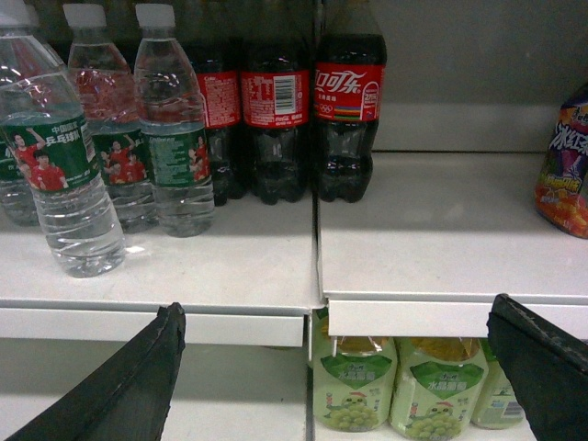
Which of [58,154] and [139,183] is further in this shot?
[139,183]

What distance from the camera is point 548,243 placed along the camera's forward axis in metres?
0.387

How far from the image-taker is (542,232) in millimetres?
406

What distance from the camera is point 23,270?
351mm

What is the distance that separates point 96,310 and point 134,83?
20.9 centimetres

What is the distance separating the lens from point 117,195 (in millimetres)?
380

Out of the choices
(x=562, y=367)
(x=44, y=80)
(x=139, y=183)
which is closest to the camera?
(x=562, y=367)

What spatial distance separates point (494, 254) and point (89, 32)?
435 millimetres

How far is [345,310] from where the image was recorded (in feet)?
1.038

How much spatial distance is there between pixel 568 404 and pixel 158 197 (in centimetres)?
36.7

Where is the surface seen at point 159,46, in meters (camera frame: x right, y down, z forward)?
(-0.124, -0.162, 0.324)

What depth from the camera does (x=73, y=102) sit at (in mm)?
286

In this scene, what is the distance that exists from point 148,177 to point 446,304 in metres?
0.317

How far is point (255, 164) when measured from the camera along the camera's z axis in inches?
17.39

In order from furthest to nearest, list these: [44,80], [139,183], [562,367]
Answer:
[139,183] > [44,80] > [562,367]

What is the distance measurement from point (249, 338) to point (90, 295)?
0.477 ft

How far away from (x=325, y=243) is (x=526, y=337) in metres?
0.298

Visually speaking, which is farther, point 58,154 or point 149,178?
point 149,178

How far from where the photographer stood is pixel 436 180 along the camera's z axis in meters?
0.530

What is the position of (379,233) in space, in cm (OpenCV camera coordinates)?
(8.7, 0.6, 40.3)

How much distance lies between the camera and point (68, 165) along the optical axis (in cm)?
29.1

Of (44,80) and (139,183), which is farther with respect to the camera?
(139,183)

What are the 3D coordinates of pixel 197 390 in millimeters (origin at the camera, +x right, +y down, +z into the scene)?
(-150, 236, 533)
